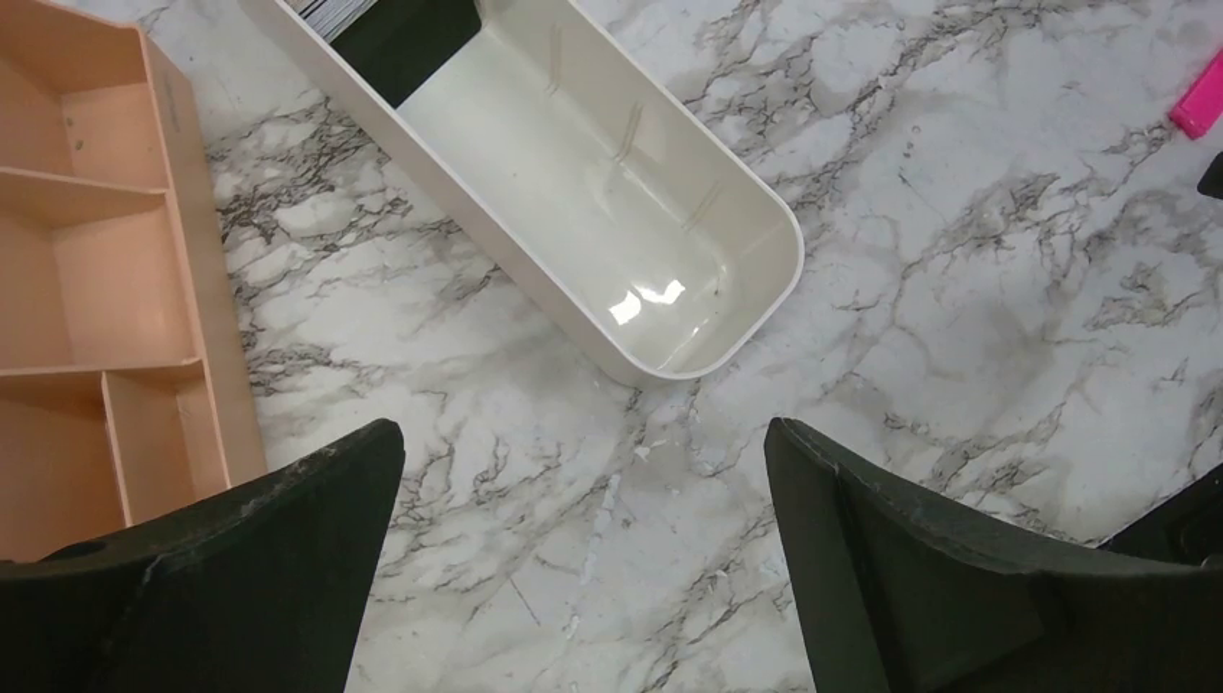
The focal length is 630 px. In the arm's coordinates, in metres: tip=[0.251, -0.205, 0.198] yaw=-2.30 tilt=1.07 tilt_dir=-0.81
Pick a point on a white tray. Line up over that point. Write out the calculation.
White tray: pixel (571, 165)
Spot straight below the gripper: (553, 456)
Error right in the picture ≈ 0.008 m
Error up in the picture ≈ 0.161 m
Picture right, in the arm's axes = (cos(yaw), sin(yaw)) = (cos(-2.30), sin(-2.30)) = (-0.666, -0.746)
Picture up, in the arm's axes = (-sin(yaw), cos(yaw)) = (0.746, -0.666)
Move = error right × picture right + error up × picture up = 0.008 × (-0.666, -0.746) + 0.161 × (0.746, -0.666) = (0.115, -0.113) m
Goal = tip + move = (0.251, -0.205) + (0.115, -0.113) = (0.366, -0.318) m
Distance to move = √(0.115² + (-0.113)²) = 0.161 m
Already lined up (within 0.02 m)? 0.161 ≥ 0.02, so no
